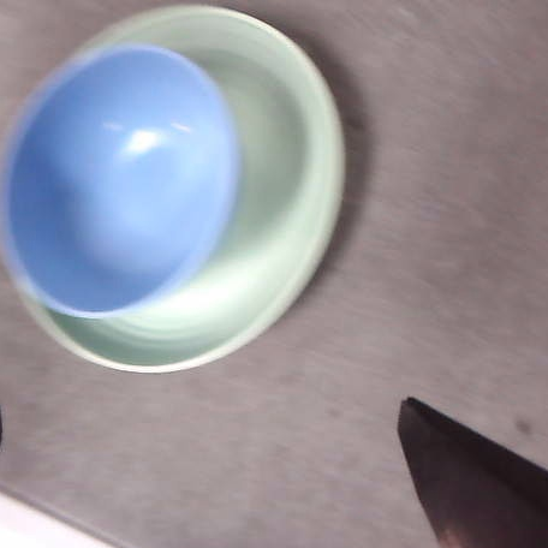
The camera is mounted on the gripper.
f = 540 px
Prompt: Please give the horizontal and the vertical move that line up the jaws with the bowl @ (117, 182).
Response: Move 5.0 cm left and 1.3 cm up.

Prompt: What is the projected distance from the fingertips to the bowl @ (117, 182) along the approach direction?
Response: 22.4 cm forward.

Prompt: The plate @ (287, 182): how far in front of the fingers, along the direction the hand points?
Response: Estimated 18.6 cm.

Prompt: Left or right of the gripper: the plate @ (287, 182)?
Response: Pretty sure it's right.

